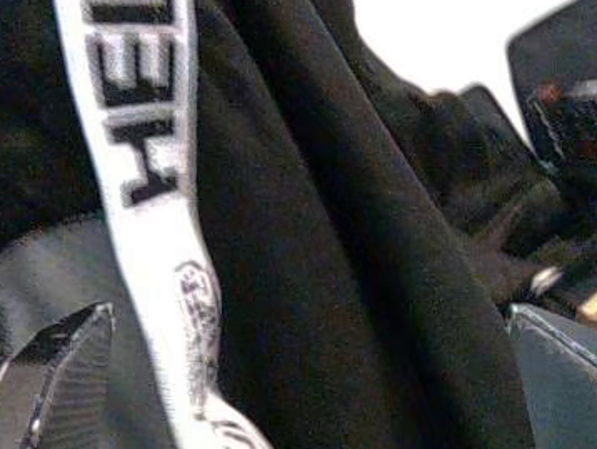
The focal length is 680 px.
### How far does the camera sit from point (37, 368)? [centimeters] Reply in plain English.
8.5 centimetres, roughly.

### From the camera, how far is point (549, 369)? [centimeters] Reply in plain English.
It's roughly 10.0 centimetres from the lens.

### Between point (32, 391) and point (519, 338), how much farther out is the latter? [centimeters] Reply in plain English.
About 2.8 centimetres.

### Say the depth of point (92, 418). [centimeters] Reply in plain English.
That's 9.4 centimetres.

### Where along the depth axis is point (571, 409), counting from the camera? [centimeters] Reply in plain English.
Depth: 9.3 centimetres.

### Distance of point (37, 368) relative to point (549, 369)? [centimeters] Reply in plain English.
7.2 centimetres

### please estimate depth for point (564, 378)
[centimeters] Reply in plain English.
About 9.5 centimetres.

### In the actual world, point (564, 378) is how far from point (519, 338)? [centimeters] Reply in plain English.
It comes to 1.4 centimetres.

